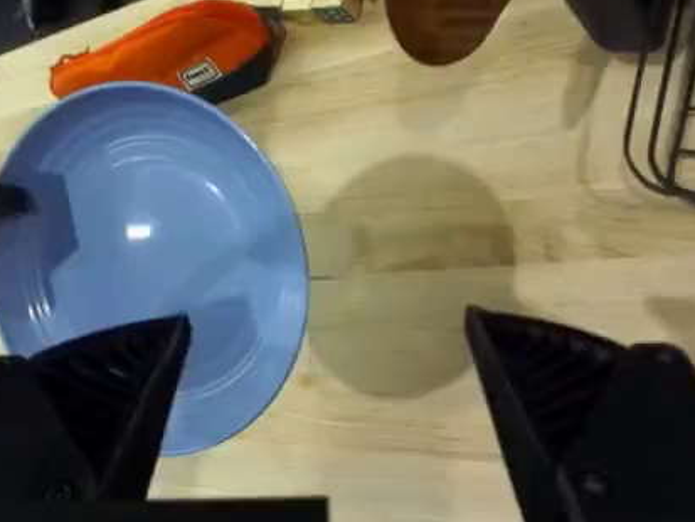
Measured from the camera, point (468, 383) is 44.6 centimeters away.
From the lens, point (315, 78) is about 54.3 centimeters away.
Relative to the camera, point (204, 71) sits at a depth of 54.9 centimeters.
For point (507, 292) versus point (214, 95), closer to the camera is point (507, 292).
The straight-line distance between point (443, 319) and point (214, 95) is 30.6 centimeters.
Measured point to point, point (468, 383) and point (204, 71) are 35.1 centimeters apart.
